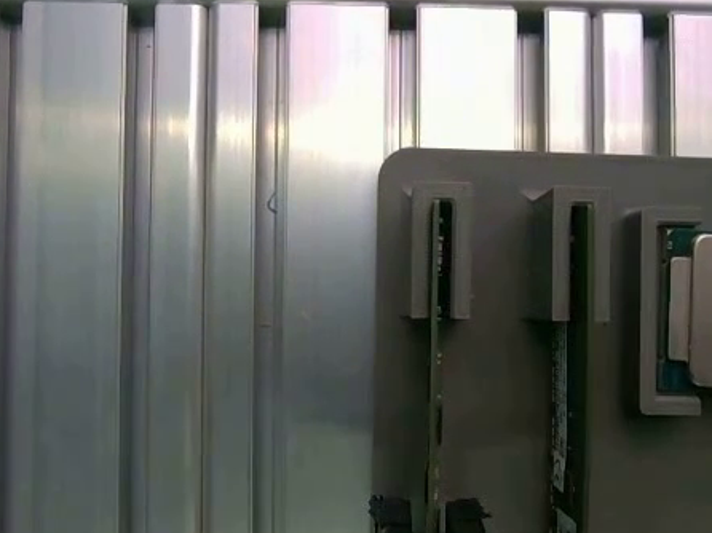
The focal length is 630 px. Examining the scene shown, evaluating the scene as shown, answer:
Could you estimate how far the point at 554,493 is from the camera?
0.565ft

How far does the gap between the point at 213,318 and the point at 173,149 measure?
52 millimetres

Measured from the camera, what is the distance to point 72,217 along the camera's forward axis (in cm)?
19.3

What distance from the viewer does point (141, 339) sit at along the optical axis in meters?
0.19

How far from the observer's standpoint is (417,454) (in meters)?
0.18

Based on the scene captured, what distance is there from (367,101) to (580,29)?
71mm

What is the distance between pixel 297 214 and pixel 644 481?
12.9 cm

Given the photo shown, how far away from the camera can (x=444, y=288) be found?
0.535 feet

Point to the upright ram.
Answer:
[438, 324]

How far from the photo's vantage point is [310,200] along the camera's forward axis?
0.19 metres

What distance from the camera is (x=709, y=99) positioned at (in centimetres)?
19.0

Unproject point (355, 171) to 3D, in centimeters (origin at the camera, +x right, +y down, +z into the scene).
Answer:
(0.0, -2.8, 19.0)

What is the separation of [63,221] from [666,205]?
180mm

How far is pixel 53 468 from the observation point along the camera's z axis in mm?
188

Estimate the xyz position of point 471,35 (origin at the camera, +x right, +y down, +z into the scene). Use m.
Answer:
(0.036, -0.071, 0.194)
